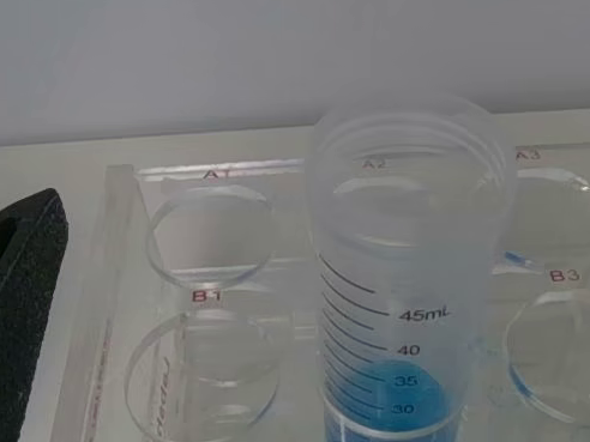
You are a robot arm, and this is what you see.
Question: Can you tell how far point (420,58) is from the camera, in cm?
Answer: 29.3

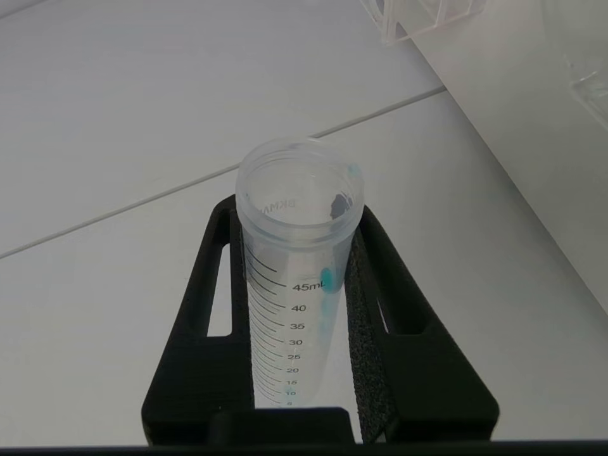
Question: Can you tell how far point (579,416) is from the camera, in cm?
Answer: 29.7

